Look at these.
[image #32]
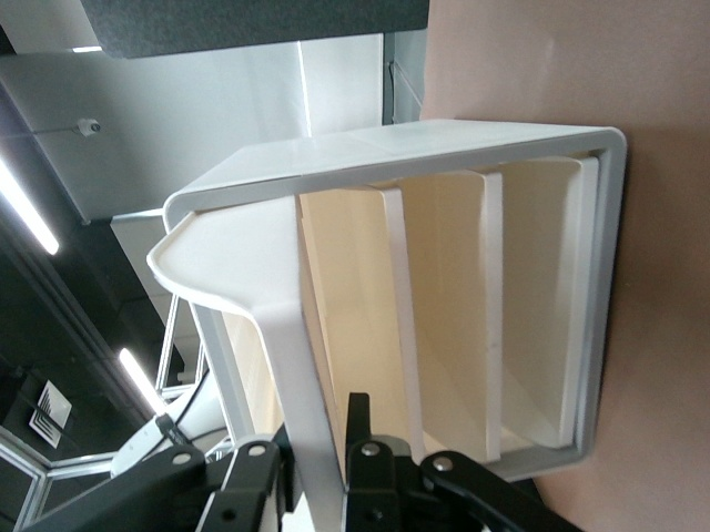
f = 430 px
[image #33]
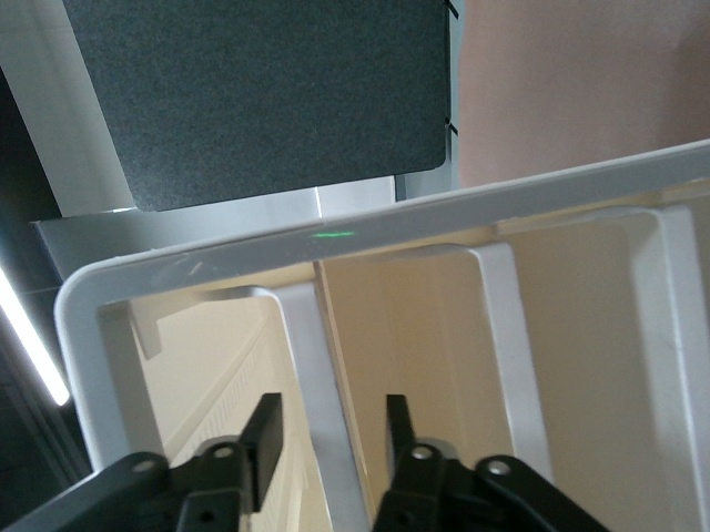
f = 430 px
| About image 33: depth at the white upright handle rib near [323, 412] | 0.13 m |
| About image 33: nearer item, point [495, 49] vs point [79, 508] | Point [79, 508] |
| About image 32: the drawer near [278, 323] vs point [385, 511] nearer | Point [385, 511] |
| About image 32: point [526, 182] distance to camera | 0.31 m |
